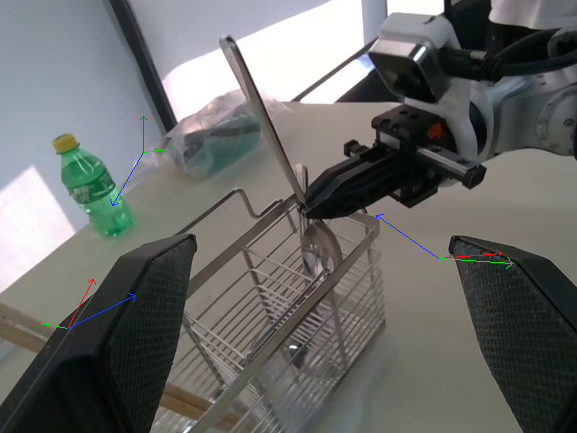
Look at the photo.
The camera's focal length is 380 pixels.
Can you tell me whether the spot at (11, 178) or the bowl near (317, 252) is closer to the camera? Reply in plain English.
The bowl near (317, 252), by the look of it.
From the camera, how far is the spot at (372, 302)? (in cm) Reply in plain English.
About 32.5 cm from the camera.
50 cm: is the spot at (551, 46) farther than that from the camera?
nope
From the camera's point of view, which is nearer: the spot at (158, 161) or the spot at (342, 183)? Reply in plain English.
The spot at (342, 183) is closer to the camera.
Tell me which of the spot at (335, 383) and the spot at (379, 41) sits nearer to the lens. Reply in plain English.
Should be the spot at (379, 41).
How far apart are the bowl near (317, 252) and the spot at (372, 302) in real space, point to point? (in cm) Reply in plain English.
Approximately 9.0 cm.
